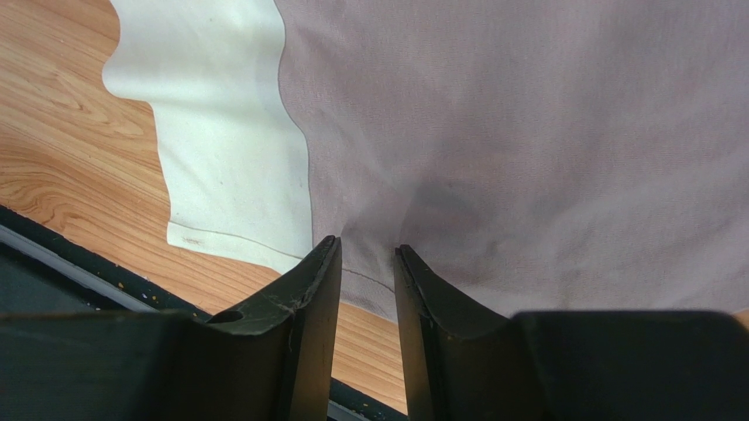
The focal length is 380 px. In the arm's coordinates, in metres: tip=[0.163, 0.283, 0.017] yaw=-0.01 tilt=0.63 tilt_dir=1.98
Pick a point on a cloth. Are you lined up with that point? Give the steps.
Cloth: pixel (505, 133)
Spot straight below the gripper: (373, 245)
Gap right in the picture: about 0.048 m
Gap up in the picture: about 0.046 m
Picture right, in the arm's axes = (cos(yaw), sin(yaw)) = (cos(-0.01), sin(-0.01)) = (1.000, -0.010)
Picture up, in the arm's axes = (-sin(yaw), cos(yaw)) = (0.010, 1.000)
Move = gap right * picture right + gap up * picture up = 0.048 * (1.000, -0.010) + 0.046 * (0.010, 1.000) = (0.048, 0.046) m
Goal = tip + move = (0.163, 0.283) + (0.048, 0.046) = (0.211, 0.329) m
Distance to move = sqrt(0.048^2 + 0.046^2) = 0.066 m
Lined up (within 0.02 m)? 0.066 >= 0.02, so no
